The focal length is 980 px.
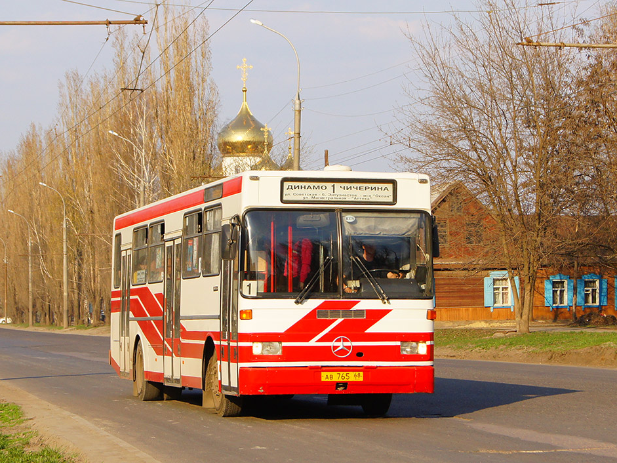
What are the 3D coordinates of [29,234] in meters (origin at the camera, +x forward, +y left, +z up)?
(78.38, 22.19, -0.23)

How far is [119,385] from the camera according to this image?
791 inches

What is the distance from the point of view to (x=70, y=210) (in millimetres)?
68657

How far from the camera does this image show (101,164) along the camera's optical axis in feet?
194

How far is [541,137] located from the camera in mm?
32270

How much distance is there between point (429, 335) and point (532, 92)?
22.1 metres

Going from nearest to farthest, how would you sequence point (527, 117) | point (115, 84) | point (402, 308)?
point (402, 308), point (527, 117), point (115, 84)

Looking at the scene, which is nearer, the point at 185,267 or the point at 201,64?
the point at 185,267

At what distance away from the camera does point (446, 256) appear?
54.5 m

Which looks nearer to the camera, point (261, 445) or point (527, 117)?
point (261, 445)

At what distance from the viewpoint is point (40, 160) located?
73051 mm

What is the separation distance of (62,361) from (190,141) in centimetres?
1817

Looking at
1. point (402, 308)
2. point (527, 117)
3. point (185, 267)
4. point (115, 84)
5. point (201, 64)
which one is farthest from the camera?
point (115, 84)

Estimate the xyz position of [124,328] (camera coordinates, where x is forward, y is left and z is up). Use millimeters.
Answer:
(17894, 3344, -1767)

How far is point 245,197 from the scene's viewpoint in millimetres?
12005

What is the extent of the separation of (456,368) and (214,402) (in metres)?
11.1

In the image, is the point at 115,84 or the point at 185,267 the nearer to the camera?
the point at 185,267

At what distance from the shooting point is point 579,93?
3376cm

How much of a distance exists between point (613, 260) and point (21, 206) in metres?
50.6

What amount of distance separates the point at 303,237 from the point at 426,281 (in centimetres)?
161

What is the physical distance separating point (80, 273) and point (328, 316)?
6384 centimetres

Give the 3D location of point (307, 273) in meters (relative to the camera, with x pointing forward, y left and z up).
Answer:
(11.84, 0.02, -0.51)

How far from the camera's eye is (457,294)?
57764 millimetres
